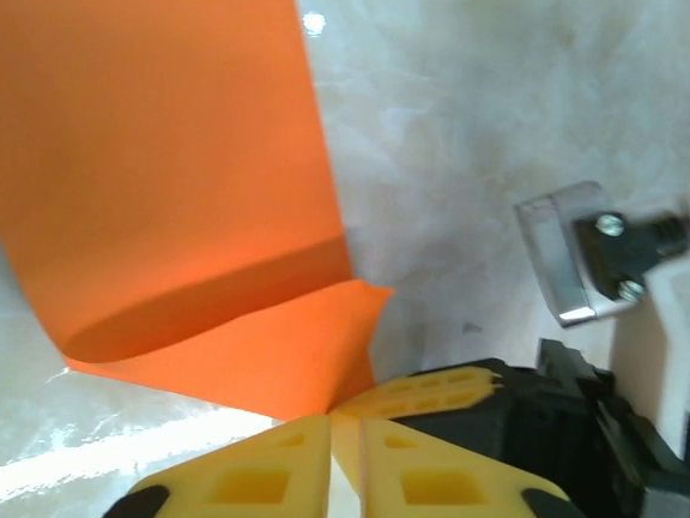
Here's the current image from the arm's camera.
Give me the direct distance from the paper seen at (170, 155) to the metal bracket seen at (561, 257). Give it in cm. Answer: 11 cm
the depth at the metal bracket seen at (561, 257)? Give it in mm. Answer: 122 mm
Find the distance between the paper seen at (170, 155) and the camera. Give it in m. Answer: 0.13 m
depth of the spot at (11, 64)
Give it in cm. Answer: 11 cm
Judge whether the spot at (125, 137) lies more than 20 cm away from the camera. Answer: no
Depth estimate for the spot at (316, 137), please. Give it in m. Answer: 0.16 m
